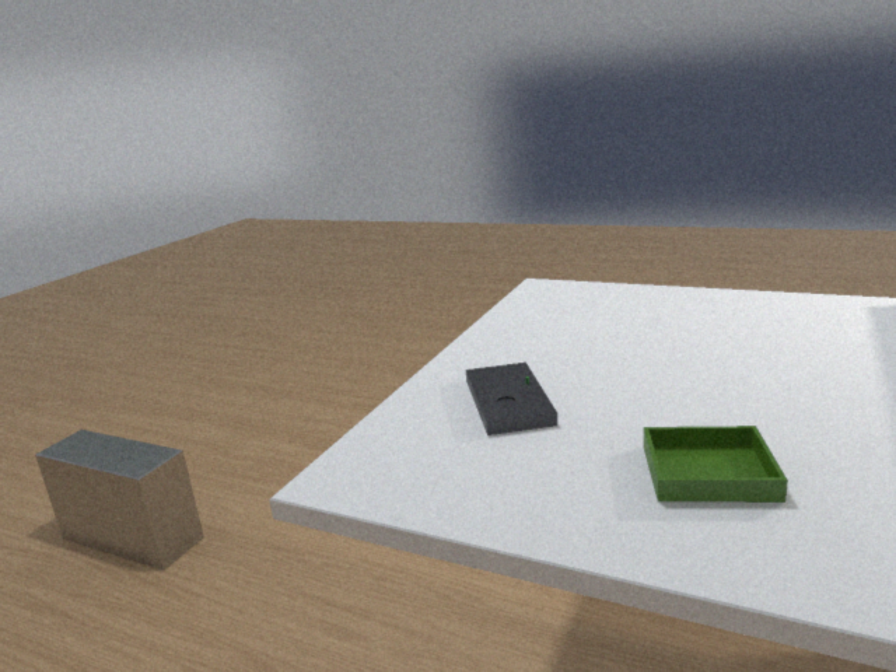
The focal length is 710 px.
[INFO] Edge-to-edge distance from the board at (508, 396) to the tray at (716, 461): 11.5 cm
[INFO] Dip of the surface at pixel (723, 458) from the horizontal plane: 0°
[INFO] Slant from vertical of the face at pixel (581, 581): 0°
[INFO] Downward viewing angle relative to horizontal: 21°
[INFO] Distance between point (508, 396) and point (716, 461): 28.3 cm
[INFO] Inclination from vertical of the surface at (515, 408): 86°
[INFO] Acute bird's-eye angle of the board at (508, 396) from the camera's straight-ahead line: 6°
